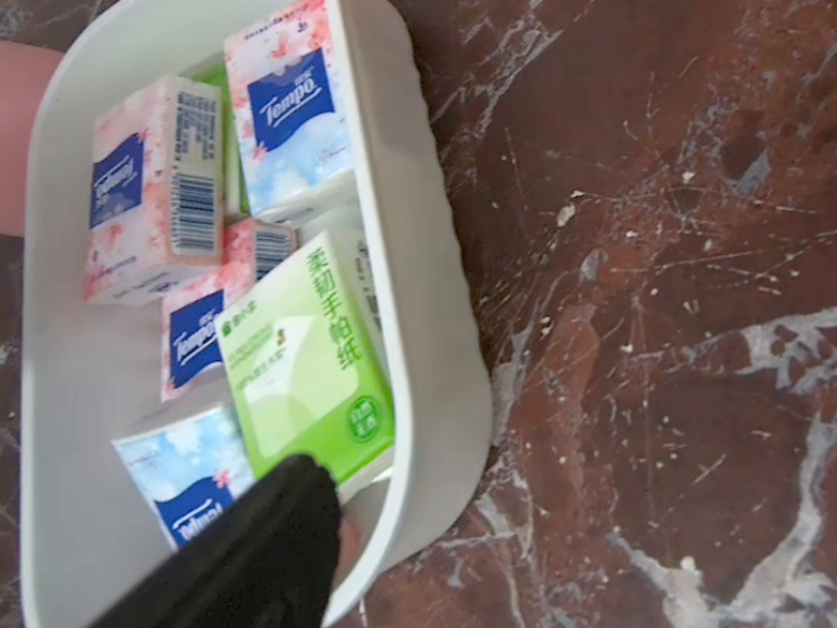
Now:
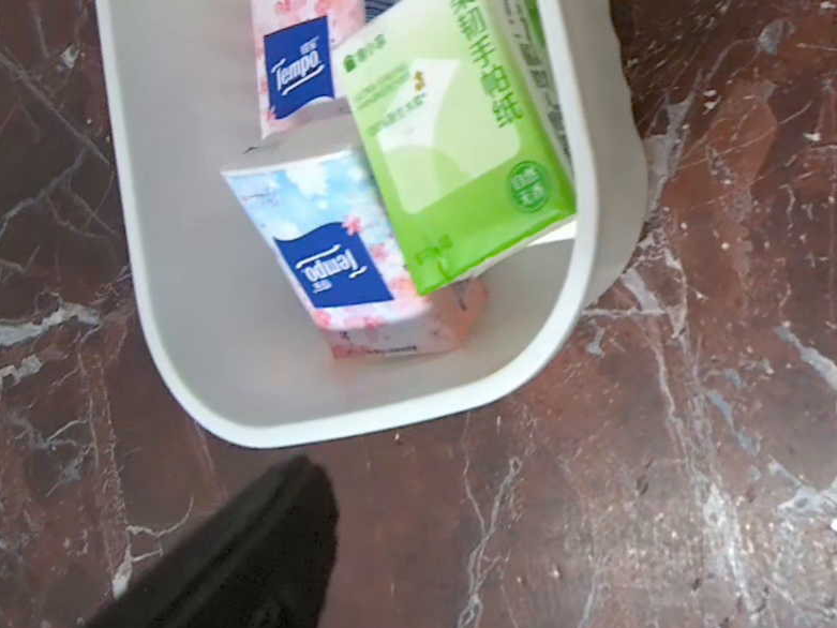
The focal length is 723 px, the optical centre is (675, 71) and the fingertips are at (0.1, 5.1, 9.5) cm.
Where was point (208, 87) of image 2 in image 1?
[119, 366]
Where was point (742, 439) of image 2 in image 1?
out of view
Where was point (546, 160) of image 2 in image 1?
[379, 393]
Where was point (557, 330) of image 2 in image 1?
[378, 549]
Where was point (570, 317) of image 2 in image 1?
[393, 536]
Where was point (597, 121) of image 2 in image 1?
[422, 353]
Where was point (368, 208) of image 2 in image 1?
[235, 460]
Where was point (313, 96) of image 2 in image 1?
[206, 363]
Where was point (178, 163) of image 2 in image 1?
[80, 440]
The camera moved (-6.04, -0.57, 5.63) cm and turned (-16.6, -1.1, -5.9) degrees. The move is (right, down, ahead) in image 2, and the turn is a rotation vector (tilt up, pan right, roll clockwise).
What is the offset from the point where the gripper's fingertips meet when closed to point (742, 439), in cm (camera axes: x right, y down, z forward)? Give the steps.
In image 1: out of view, so can't triangulate
Depth ~ 22.5 cm
Right of the camera ~ 2.1 cm
Down from the camera ~ 10.7 cm
From the fingertips = (right, down, depth) - fingertips = (2.1, 10.7, 22.5) - (0.1, 5.1, 9.5) = (2.0, 5.6, 13.0) cm
Between the fingers? no
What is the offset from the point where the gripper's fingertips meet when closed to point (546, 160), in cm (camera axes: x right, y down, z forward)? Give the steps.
In image 1: (379, 393)
Lens distortion: small
Corrected for the turn = (379, 393) rotated by (16.6, 1.1, 5.9) degrees = (397, 136)
Parallax in x = 397 - 546 = -149 px
Pixels from centre = 397 - 675 = -278 px
Depth = (focal length * move right - pixels from centre * move ahead) / parallax = (723 * (-6.04) - (-278) * 5.63) / (-149) = (-4366.92 - (-1565.14)) / (-149) = -2801.78 / (-149) = 18.8 cm
Right of the camera = (x - centre x) * depth / focal length = (546 - 675) * 18.8 / 723 = -3.4 cm
Down from the camera = (y - centre y) * depth / focal length = (160 - 71) * 18.8 / 723 = 2.3 cm
From the fingertips = (right, down, depth) - fingertips = (-3.4, 2.3, 18.8) - (0.1, 5.1, 9.5) = (-3.5, -2.8, 9.3) cm
Between the fingers? no
